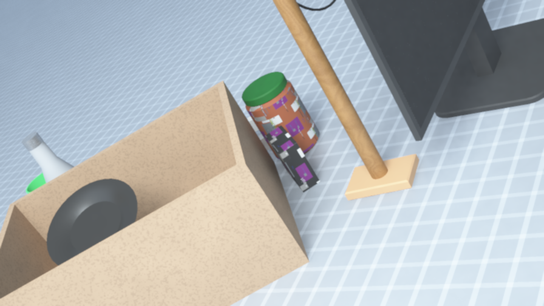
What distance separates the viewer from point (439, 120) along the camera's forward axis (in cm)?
109.5

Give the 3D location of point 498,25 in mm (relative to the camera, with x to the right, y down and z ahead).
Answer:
(375, -212, 1237)

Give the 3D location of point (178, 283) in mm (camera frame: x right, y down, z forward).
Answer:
(-120, 168, 962)

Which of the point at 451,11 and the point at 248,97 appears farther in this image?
the point at 248,97

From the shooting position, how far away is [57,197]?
1.202m

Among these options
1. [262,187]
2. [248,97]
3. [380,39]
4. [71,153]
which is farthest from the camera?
[71,153]

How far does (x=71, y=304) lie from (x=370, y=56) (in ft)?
2.376

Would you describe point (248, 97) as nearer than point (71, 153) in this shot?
Yes

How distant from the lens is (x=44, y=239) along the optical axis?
123.0cm

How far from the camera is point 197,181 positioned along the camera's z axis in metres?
1.228

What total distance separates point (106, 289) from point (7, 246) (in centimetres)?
23.8

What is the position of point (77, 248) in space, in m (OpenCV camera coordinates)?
(-0.272, 0.133, 1.046)

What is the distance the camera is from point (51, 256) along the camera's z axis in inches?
41.01

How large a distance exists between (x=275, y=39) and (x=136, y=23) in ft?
3.136

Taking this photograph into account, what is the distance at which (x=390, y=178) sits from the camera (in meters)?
1.012

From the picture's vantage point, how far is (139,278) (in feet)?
3.117

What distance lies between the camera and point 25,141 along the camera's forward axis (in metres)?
1.222

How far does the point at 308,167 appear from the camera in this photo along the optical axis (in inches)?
43.68

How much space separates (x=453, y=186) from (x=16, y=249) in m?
0.646

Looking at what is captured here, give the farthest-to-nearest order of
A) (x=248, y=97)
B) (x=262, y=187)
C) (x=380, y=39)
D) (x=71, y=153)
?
(x=71, y=153) > (x=248, y=97) > (x=262, y=187) > (x=380, y=39)

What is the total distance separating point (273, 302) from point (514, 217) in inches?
12.34

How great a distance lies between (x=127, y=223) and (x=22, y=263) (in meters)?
0.208

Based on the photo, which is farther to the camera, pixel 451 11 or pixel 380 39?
pixel 451 11
